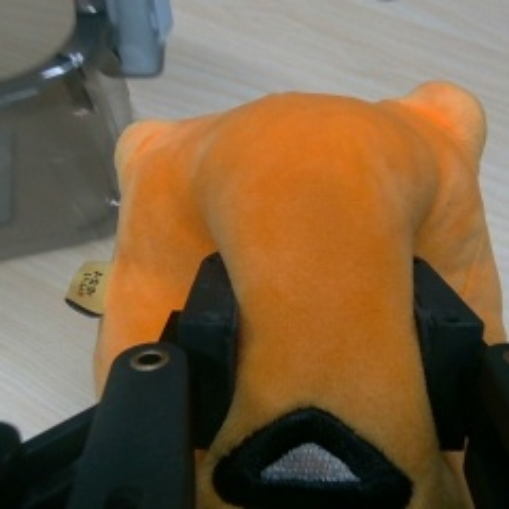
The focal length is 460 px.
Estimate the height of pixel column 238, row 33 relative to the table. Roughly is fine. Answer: 0 centimeters
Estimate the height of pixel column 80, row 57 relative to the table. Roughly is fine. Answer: 9 centimeters
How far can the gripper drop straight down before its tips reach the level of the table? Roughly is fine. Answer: 13 centimeters
